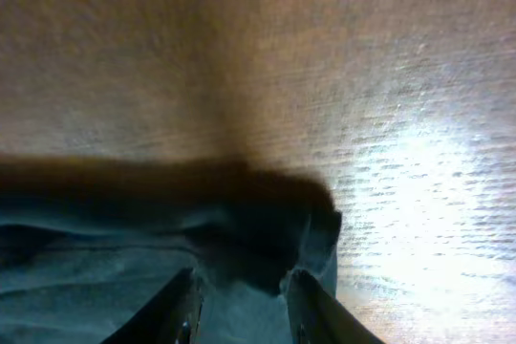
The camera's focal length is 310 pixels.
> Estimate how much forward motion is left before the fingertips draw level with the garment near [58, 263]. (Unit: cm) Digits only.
2.1
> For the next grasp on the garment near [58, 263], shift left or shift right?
left
